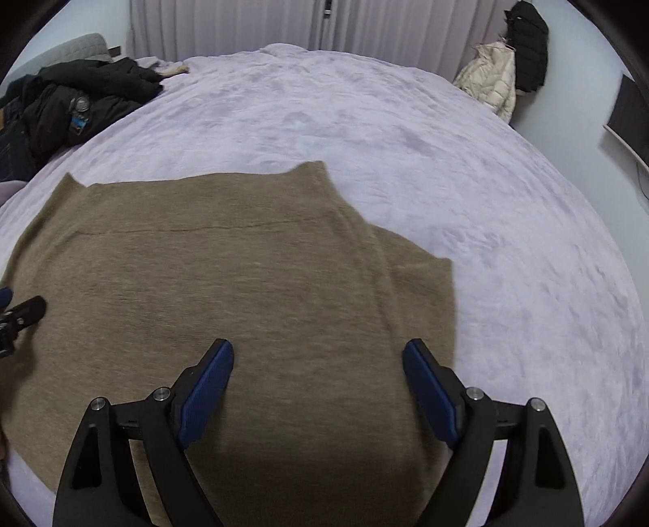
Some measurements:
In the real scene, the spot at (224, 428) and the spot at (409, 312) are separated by 10.7 centimetres, point to point.
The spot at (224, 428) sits 8.9 centimetres from the camera.
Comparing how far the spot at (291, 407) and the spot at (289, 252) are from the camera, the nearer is the spot at (291, 407).
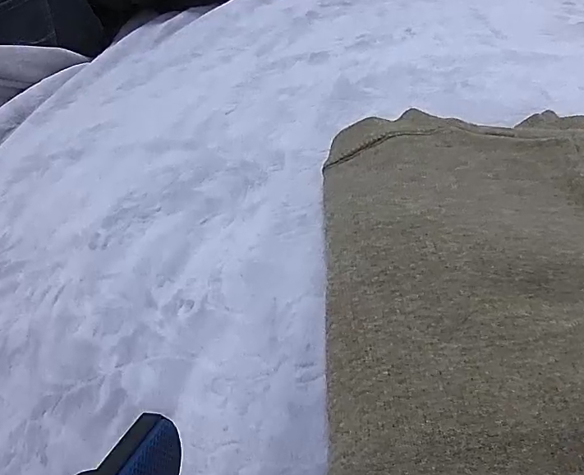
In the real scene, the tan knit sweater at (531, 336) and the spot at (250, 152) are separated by 25.0 centimetres, point to point.
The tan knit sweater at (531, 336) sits 16.1 centimetres from the camera.
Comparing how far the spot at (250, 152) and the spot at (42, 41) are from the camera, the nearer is the spot at (250, 152).
